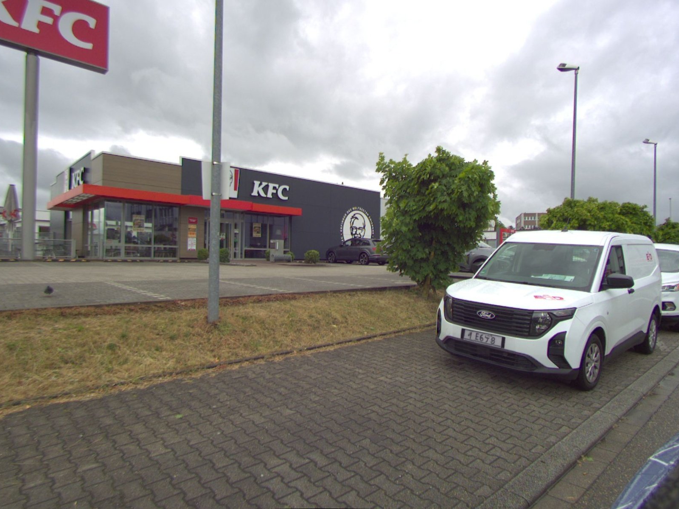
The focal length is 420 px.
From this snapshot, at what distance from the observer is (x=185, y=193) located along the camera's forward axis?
2352 cm

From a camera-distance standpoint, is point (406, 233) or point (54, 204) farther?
point (54, 204)

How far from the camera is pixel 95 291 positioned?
731 cm

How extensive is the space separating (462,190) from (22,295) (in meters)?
7.65

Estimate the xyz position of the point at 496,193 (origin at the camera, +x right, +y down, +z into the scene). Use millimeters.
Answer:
(3126, -1171, 8489)

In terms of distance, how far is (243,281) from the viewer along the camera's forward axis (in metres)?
10.5

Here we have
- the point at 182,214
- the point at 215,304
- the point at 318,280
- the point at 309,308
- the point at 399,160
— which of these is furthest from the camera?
the point at 182,214

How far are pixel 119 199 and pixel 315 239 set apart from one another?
13256 millimetres

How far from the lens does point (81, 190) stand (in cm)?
1901

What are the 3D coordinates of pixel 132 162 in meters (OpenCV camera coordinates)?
(-10.81, -4.63, 21.59)

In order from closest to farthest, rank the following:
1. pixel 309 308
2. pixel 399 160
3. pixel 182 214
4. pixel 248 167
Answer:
pixel 309 308
pixel 399 160
pixel 182 214
pixel 248 167

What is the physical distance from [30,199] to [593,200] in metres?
22.0

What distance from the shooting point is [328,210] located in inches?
1223

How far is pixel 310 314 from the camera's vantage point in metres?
6.79

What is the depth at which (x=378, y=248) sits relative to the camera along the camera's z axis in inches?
357

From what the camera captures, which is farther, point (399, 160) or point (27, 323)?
point (399, 160)

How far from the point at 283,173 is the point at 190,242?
7987mm

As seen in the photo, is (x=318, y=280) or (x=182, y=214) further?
(x=182, y=214)

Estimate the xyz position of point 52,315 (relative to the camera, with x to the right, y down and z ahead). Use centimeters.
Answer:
(-335, 69, 480)

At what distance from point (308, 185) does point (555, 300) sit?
2614 cm

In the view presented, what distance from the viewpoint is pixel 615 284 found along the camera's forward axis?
5.10 m

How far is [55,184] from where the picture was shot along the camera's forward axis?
2927cm

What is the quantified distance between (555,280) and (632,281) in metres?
1.41
